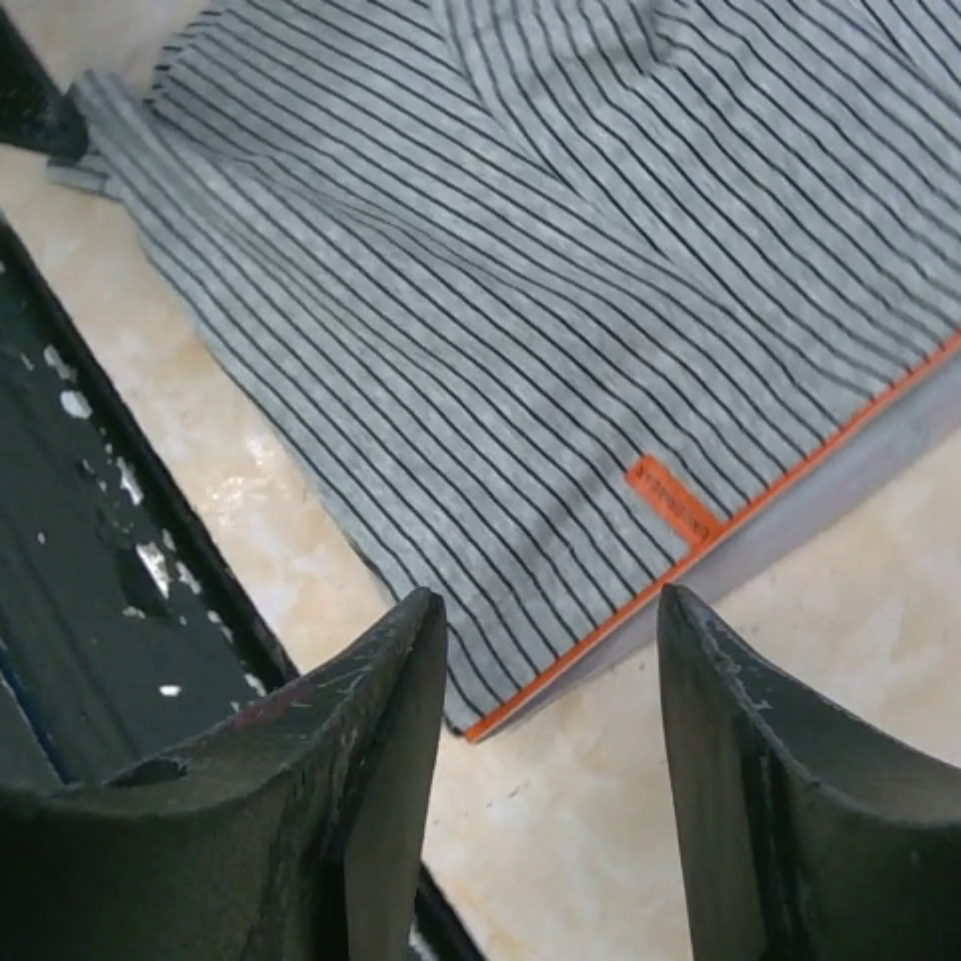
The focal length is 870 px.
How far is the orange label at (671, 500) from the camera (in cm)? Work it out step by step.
True span ≈ 2.9 cm
Opposite edges: (636, 465), (711, 540)
Span in the image = √((711 - 636)² + (540 - 465)²) = 106 px
Depth = focal length · true span / span in the image = 870 · 2.9 / 106 = 23.8 cm
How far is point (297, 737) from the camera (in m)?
0.08
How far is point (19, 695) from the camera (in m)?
0.25
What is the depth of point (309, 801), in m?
0.07
